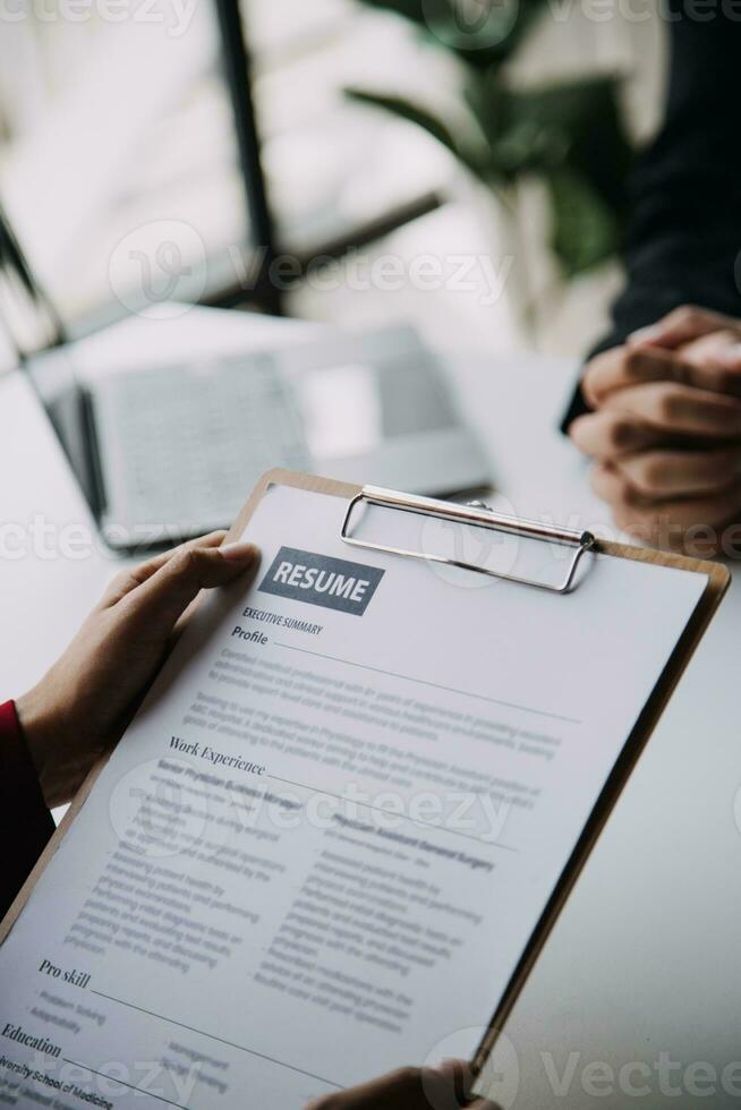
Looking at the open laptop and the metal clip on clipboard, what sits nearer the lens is the metal clip on clipboard.
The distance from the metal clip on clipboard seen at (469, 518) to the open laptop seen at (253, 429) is 13 inches.
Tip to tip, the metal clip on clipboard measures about 4 inches.
